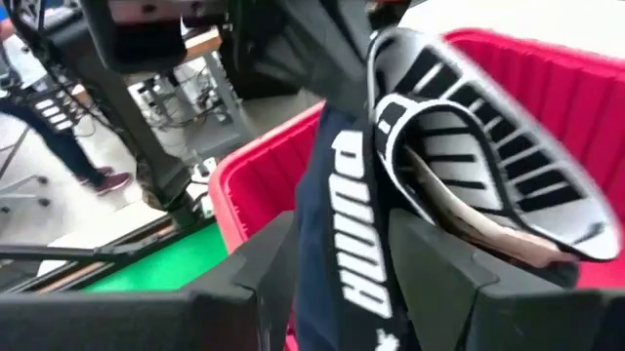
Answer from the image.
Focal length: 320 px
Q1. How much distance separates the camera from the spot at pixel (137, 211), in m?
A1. 0.741 m.

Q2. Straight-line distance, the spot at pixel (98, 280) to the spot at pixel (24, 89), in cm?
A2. 163.2 cm.

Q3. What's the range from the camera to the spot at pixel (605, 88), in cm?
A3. 33.3 cm.

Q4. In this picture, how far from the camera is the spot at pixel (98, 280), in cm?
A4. 61.6 cm.

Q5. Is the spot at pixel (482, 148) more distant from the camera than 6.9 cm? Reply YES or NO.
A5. YES.

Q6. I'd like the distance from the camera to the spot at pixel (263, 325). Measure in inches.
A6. 2.5 in.

